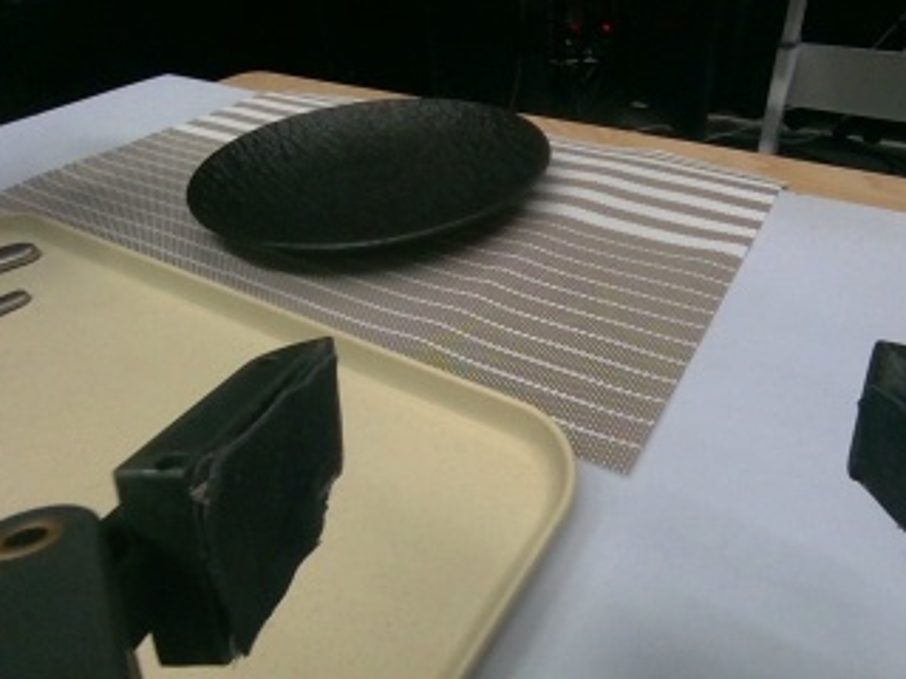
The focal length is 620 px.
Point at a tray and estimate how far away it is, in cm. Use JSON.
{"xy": [69, 377], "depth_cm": 25.0}
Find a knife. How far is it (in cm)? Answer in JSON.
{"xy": [12, 256], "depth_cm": 31.9}
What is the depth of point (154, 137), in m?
0.470
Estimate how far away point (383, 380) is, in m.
0.240
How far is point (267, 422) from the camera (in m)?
0.071
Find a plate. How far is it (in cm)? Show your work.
Position in the image: (394, 171)
Edges: (187, 197), (547, 152)
Size in pixels = sqrt((547 - 187)^2 + (197 - 152)^2) = 363 px
True size ≈ 20.3 cm
Depth = focal length * true size / size in pixels = 620 * 20.3 / 363 = 34.7 cm
